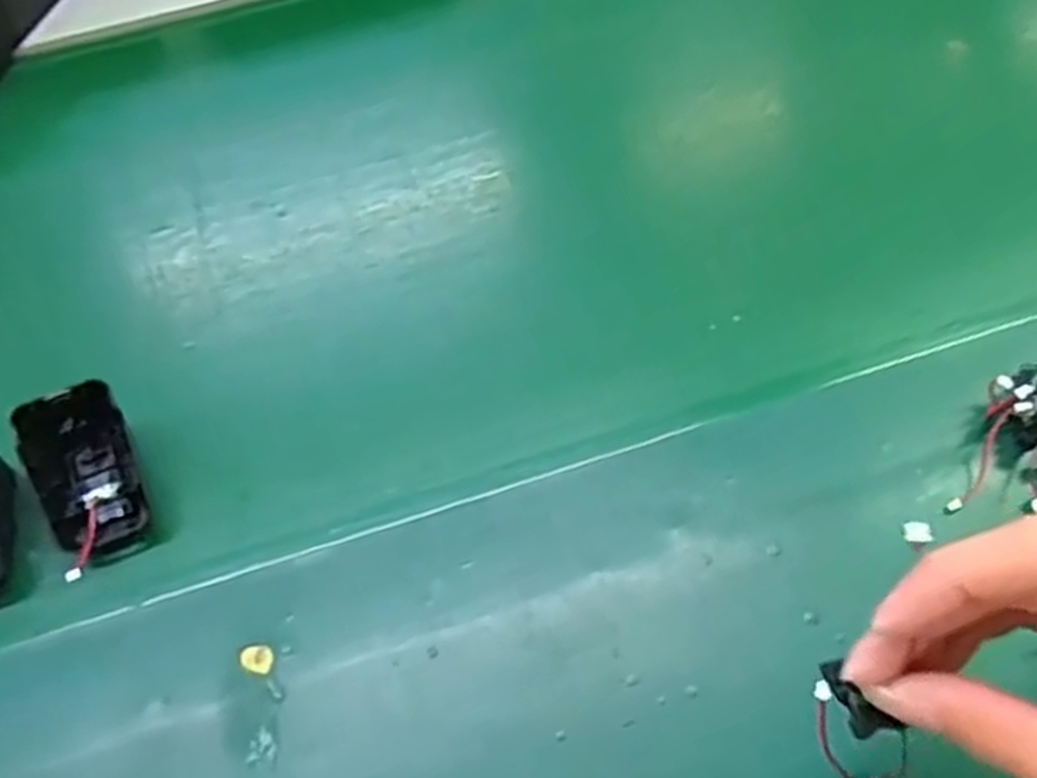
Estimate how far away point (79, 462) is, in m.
0.375
